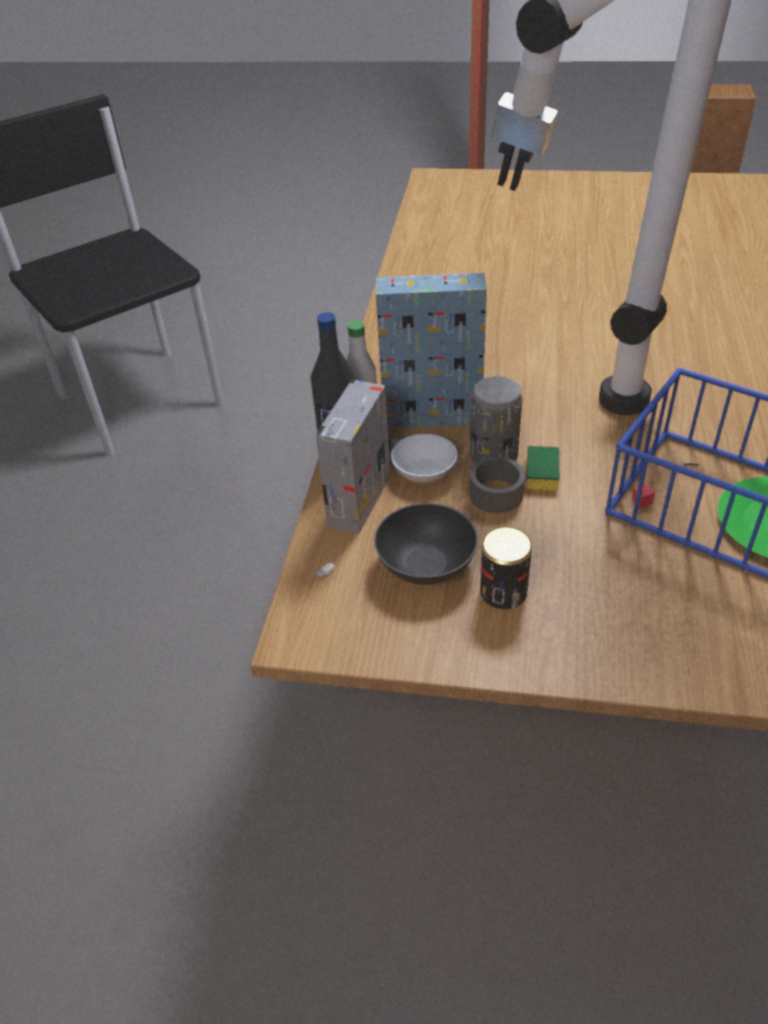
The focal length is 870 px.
Q1. Before the grasp: does the box at column 431, row 346 fit within a 0.12 m grip aperture?
1) Yes
2) No
A1. 2

Q2. Please tell me the depth of the bowl at column 426, row 543 as seen from the camera.
1) 2.7 m
2) 1.4 m
A2. 2

